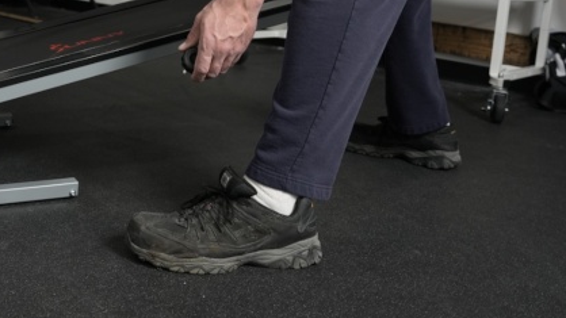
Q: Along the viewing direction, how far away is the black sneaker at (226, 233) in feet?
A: 4.0 ft
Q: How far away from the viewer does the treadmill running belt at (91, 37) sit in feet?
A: 5.0 ft
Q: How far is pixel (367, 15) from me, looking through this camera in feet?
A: 3.7 ft
